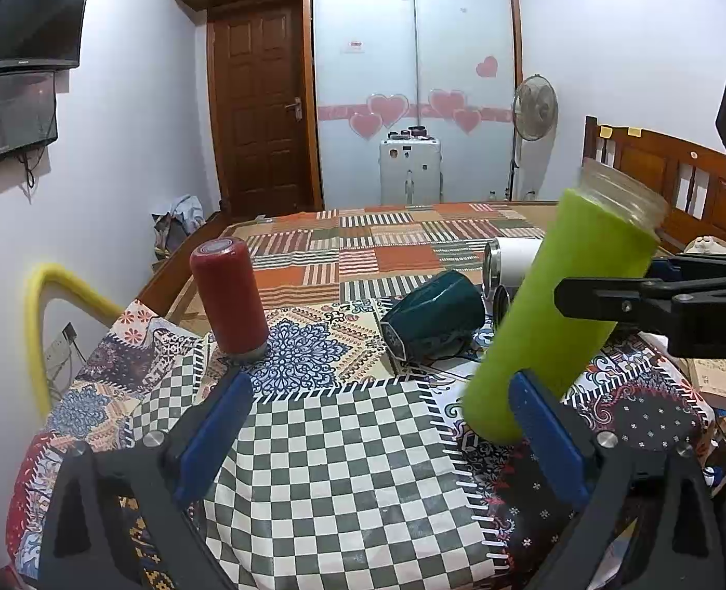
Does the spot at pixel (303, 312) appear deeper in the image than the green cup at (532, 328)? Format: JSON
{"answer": true}
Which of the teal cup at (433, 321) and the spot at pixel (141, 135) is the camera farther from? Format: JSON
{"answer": "spot at pixel (141, 135)"}
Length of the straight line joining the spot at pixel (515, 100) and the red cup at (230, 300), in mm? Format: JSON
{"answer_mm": 1851}
